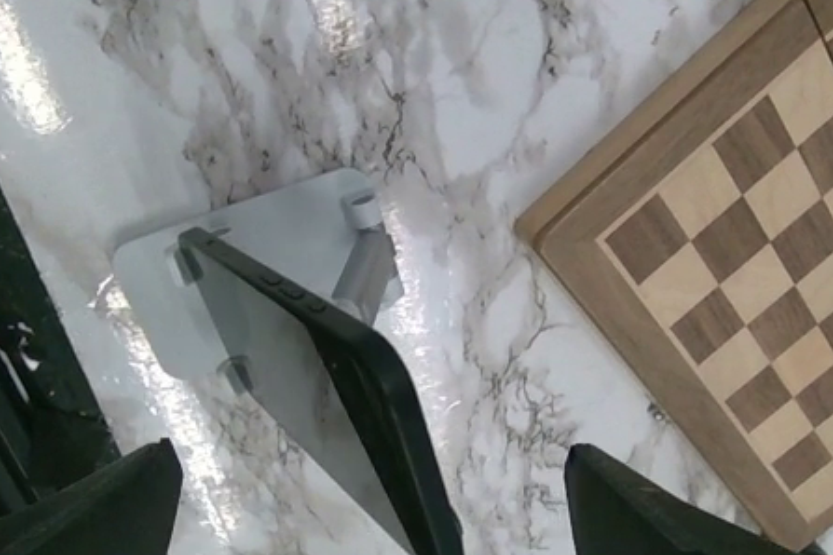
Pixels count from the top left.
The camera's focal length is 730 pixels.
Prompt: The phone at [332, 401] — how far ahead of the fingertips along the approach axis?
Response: Roughly 0.028 m.

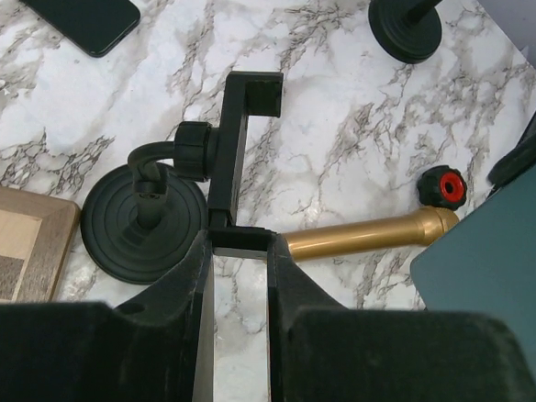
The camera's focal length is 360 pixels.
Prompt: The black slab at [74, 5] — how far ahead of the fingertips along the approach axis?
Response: Roughly 0.278 m.

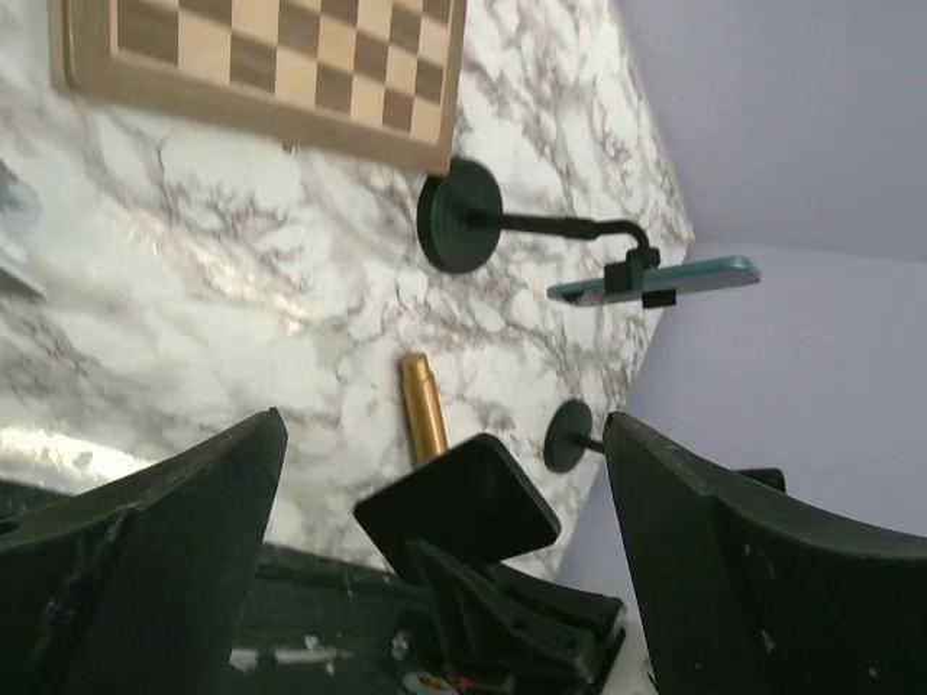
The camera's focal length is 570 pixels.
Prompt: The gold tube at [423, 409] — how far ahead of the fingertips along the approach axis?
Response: Roughly 0.227 m.

